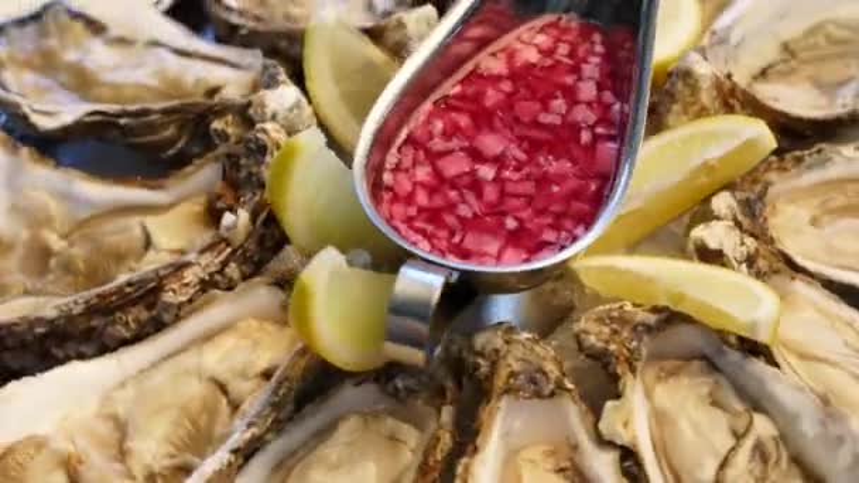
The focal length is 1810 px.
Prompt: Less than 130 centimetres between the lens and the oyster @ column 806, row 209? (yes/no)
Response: Yes

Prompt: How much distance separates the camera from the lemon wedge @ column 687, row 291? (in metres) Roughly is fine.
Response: 0.53 metres

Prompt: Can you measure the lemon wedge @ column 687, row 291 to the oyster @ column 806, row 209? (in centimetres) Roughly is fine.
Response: 8 centimetres

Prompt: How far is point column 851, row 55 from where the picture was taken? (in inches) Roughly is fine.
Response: 25 inches

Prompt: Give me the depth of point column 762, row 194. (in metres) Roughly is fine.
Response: 0.57 metres

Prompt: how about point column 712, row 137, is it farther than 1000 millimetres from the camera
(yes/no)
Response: No

